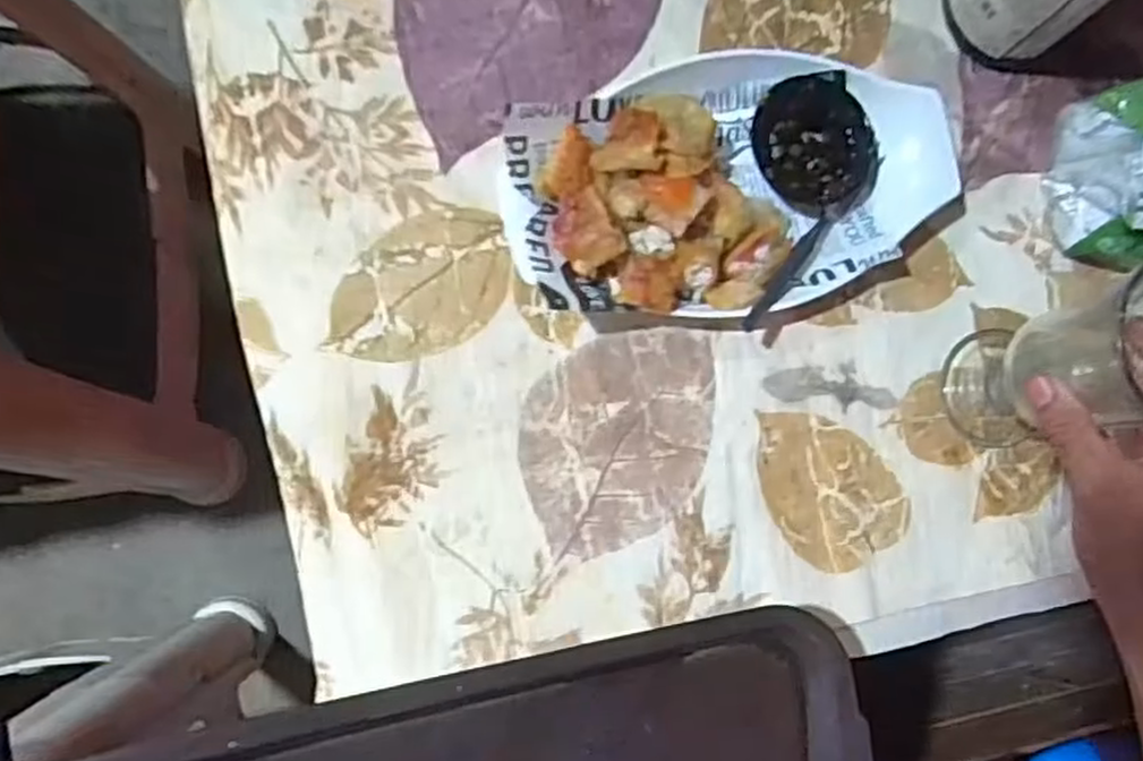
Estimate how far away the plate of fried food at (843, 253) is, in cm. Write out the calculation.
Edge pixels: (499, 215), (956, 156)
Physical span ≈ 23.3 cm
Span in pixels = √((956 - 499)² + (215 - 156)²) = 461 px
Focal length ≈ 840 px
Depth = focal length × physical span / span in pixels = 840 × 23.3 / 461 = 42.5 cm
